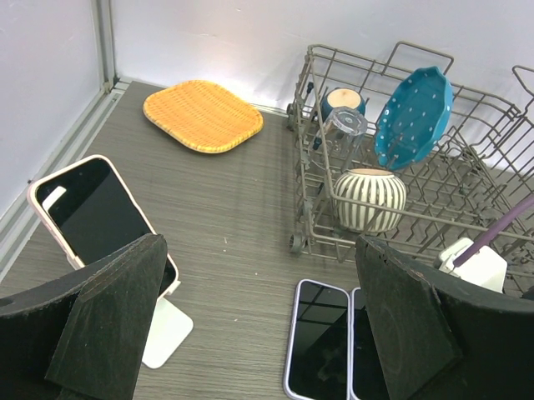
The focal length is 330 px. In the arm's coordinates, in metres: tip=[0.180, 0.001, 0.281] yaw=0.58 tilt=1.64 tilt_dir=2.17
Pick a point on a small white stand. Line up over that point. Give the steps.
Small white stand: at (171, 325)
Spot straight below the gripper: (200, 393)
Error right in the image ≈ -0.042 m
Error up in the image ≈ 0.066 m
Image right, in the arm's axes = (cos(yaw), sin(yaw)) = (cos(0.58), sin(0.58)) = (0.836, 0.548)
Image up, in the arm's axes = (-sin(yaw), cos(yaw)) = (-0.548, 0.836)
Move = error right × image right + error up × image up = -0.042 × (0.836, 0.548) + 0.066 × (-0.548, 0.836) = (-0.071, 0.032) m
Target = tip + move = (0.180, 0.001) + (-0.071, 0.032) = (0.109, 0.033) m
Length of the move = √((-0.071)² + 0.032²) = 0.078 m
Already lined up (within 0.02 m)? 0.078 ≥ 0.02, so no
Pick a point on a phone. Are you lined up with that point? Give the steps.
Phone: at (315, 375)
Spot straight below the gripper: (200, 393)
Error right in the image ≈ 0.127 m
Error up in the image ≈ 0.023 m
Image right, in the arm's axes = (cos(yaw), sin(yaw)) = (cos(0.58), sin(0.58)) = (0.836, 0.548)
Image up, in the arm's axes = (-sin(yaw), cos(yaw)) = (-0.548, 0.836)
Move = error right × image right + error up × image up = 0.127 × (0.836, 0.548) + 0.023 × (-0.548, 0.836) = (0.094, 0.089) m
Target = tip + move = (0.180, 0.001) + (0.094, 0.089) = (0.274, 0.090) m
Length of the move = √(0.094² + 0.089²) = 0.129 m
Lined up (within 0.02 m)? 0.129 ≥ 0.02, so no
